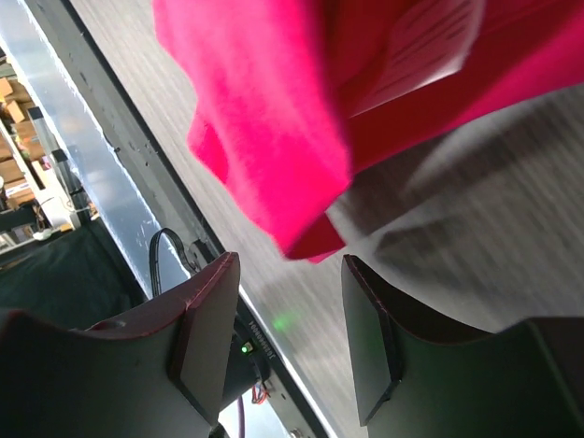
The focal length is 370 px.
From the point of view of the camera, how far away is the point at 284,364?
11.63 inches

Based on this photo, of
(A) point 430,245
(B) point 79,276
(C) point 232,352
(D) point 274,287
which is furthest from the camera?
(B) point 79,276

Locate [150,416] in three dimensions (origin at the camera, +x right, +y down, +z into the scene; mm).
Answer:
(-26, 37, 67)

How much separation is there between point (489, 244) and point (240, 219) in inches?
6.28

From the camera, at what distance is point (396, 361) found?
0.233 ft

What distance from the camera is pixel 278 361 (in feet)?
0.97

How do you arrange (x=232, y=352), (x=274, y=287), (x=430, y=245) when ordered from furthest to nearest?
1. (x=232, y=352)
2. (x=274, y=287)
3. (x=430, y=245)

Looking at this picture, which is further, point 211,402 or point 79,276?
point 79,276

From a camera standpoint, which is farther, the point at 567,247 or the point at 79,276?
the point at 79,276

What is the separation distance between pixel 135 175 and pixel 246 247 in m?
0.20

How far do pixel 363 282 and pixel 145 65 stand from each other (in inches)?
8.79

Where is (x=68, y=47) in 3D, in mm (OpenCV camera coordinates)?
(-232, -178, 378)

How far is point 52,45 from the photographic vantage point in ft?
1.38

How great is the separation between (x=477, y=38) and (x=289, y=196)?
0.06m

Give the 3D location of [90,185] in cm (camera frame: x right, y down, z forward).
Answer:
(-39.0, -6.5, 70.5)

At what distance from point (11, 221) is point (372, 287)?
1322mm

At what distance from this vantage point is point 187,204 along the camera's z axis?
312mm

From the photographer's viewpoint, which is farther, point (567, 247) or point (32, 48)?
point (32, 48)

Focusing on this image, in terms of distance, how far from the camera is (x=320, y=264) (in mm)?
187

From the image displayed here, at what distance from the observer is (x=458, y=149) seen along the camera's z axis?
10.2 centimetres

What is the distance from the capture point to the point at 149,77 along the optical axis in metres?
0.25

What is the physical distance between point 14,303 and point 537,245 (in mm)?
1112

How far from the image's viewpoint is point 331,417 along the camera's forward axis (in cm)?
27.0
